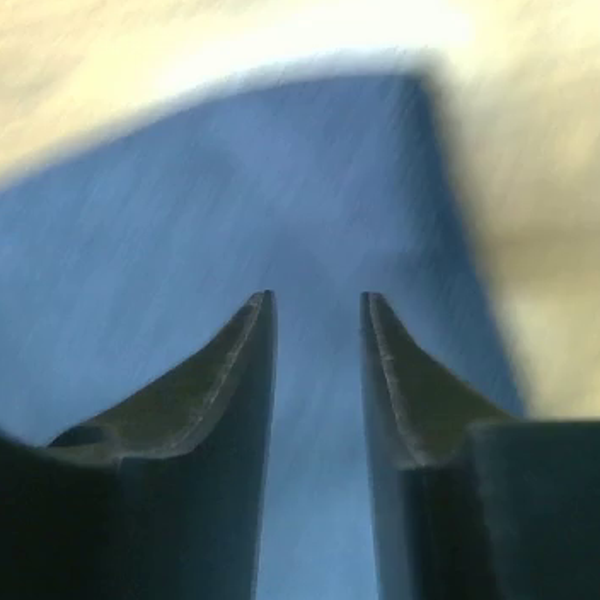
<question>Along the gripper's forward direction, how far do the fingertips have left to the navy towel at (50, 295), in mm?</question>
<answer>Along where the gripper points, the separation between its tips and the navy towel at (50, 295) is 62 mm.</answer>
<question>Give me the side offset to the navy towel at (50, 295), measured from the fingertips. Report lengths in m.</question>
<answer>Laterally, the navy towel at (50, 295) lies away from the gripper tips by 0.106 m left.</answer>
